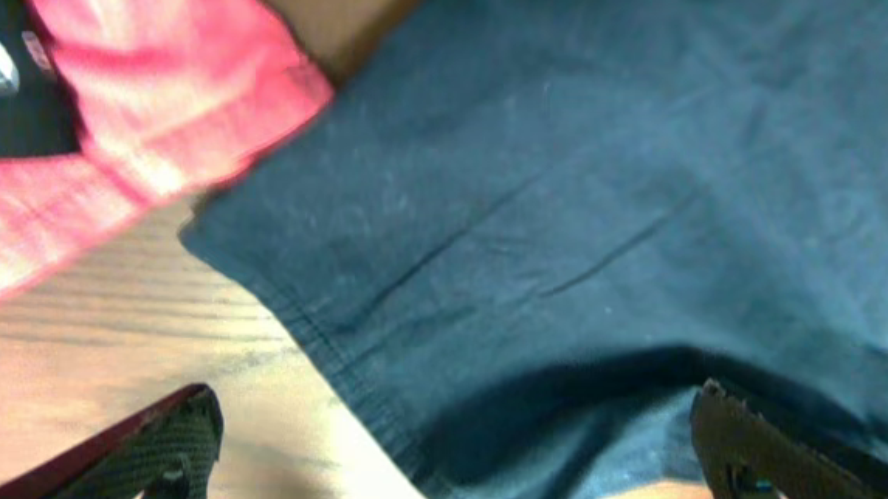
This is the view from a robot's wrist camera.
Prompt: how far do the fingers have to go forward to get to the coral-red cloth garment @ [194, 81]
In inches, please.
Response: Looks like 4.3 inches.

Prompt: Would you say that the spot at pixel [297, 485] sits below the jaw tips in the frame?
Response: Yes.

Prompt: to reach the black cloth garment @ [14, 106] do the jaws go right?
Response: No.

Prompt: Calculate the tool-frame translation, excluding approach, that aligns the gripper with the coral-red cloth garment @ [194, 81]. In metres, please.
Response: Shift 0.091 metres left and 0.042 metres up.

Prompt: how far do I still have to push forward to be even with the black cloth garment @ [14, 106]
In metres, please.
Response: Approximately 0.093 metres.

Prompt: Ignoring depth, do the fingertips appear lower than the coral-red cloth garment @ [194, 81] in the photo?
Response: Yes.

